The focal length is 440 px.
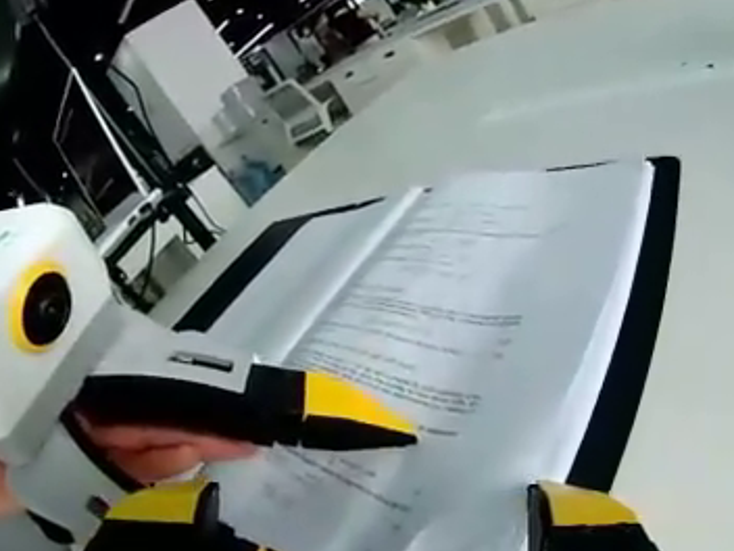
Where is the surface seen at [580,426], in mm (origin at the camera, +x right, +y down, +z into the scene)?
(73, 50, 130)

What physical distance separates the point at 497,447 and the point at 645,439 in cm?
5.3

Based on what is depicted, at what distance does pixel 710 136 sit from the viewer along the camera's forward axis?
212 millimetres

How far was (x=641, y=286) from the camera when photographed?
0.542 ft

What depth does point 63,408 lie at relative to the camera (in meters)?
0.119

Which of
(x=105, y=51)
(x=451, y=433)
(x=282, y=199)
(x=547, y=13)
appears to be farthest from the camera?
(x=105, y=51)

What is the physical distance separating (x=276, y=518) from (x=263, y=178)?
4131 millimetres

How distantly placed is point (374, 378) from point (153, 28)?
5.018 meters

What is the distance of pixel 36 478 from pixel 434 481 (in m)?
0.139

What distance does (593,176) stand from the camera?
24.3 centimetres

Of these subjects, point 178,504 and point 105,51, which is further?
point 105,51

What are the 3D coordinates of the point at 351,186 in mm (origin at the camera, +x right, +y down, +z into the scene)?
(-18, -105, 514)

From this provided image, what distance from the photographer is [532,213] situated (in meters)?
0.246

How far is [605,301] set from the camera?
168mm

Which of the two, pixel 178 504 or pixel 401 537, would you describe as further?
pixel 401 537

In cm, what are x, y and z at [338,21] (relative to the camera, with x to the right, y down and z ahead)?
(-32.9, -303.4, 463.6)

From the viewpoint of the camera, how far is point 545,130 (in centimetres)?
34.8

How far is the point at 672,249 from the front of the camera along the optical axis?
170 millimetres

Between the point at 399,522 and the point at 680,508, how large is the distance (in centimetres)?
9.6

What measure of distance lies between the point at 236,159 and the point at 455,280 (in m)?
4.272

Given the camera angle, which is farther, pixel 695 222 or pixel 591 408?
pixel 695 222

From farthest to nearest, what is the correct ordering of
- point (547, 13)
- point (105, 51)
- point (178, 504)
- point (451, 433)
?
point (105, 51), point (547, 13), point (451, 433), point (178, 504)

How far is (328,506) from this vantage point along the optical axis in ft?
0.525
